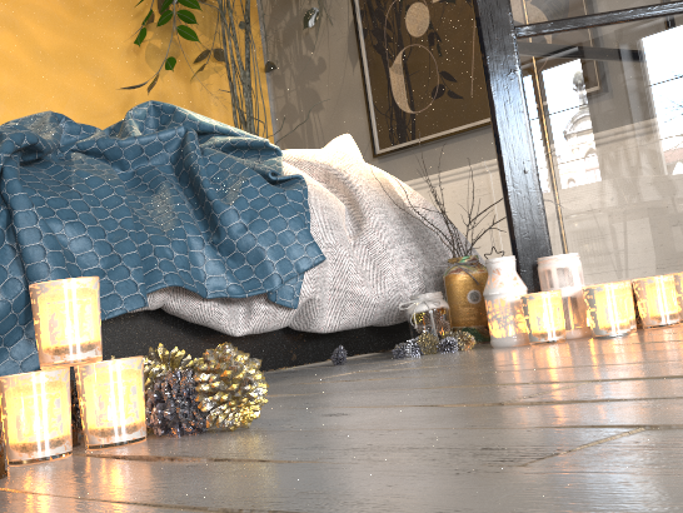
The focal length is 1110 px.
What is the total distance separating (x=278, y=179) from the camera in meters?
2.53

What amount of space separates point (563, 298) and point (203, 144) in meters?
1.06

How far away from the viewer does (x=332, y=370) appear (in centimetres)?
229

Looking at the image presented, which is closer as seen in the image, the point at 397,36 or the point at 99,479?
the point at 99,479

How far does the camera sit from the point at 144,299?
2144 mm

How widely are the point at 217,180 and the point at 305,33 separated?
9.05ft

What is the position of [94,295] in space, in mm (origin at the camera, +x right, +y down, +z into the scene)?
(-287, 44, 1310)

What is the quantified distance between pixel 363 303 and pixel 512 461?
66.4 inches

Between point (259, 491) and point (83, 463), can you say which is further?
point (83, 463)

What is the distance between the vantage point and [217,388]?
1279mm

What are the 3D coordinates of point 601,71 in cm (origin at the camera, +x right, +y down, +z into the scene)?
(56, -40, 236)

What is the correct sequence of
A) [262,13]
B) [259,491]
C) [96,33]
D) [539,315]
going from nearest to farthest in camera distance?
[259,491], [539,315], [96,33], [262,13]

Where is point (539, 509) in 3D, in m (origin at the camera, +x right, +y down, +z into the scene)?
(0.11, 0.14, 0.62)

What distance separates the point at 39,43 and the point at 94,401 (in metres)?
3.60

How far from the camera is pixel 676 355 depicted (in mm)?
1480

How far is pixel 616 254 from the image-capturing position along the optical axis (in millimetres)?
2352

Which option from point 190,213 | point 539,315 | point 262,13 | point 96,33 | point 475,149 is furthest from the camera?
point 262,13

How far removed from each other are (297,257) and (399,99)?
2.33m

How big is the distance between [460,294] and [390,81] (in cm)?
230

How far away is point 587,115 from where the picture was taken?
237 centimetres

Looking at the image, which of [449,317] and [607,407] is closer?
[607,407]

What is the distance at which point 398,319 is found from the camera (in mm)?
2589

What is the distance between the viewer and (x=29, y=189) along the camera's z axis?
7.15 ft
